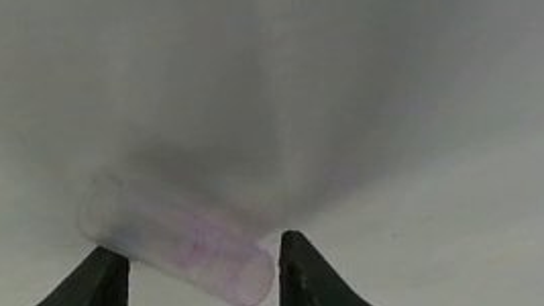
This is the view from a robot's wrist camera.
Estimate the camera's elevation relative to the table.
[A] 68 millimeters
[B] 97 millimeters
[B] 97 millimeters

